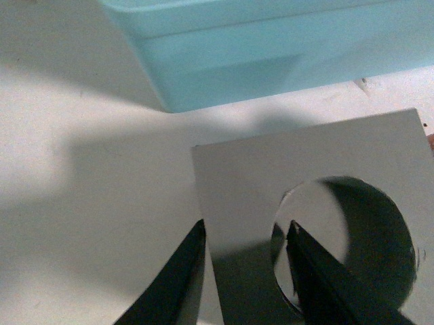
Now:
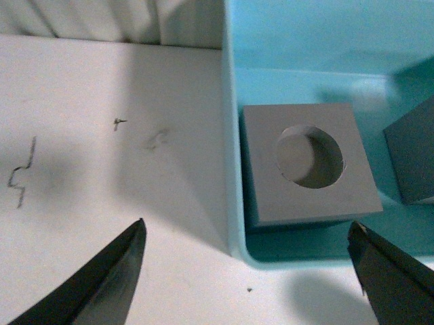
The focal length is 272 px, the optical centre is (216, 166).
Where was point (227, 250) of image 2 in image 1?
[159, 105]
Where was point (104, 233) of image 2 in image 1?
out of view
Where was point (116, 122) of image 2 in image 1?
out of view
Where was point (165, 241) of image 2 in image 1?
[74, 108]
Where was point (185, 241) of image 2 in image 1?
[101, 104]
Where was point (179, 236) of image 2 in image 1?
[91, 100]
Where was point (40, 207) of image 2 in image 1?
out of view
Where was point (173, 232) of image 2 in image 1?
[82, 96]
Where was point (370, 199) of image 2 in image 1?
out of view
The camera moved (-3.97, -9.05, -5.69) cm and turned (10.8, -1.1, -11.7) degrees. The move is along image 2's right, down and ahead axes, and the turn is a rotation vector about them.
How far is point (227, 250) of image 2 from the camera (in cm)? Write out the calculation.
Match in image 1: (159, 105)
Lens distortion: small
Without the rotation = (159, 105) rotated by (-10.8, 1.1, 11.7) degrees = (174, 148)
Disparity in y = 148 − 250 = -102 px
Pixels from centre = 148 − 166 = -18 px
Depth = (focal length × move down − pixels from centre × move ahead) / disparity = (272 × (-9.05) − (-18) × (-5.69)) / (-102) = (-2461.6 − 102.42) / (-102) = -2564.02 / (-102) = 25.1 cm
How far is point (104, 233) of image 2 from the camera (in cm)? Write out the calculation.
Match in image 1: out of view, so can't triangulate
Depth by eye ≈ 24.3 cm
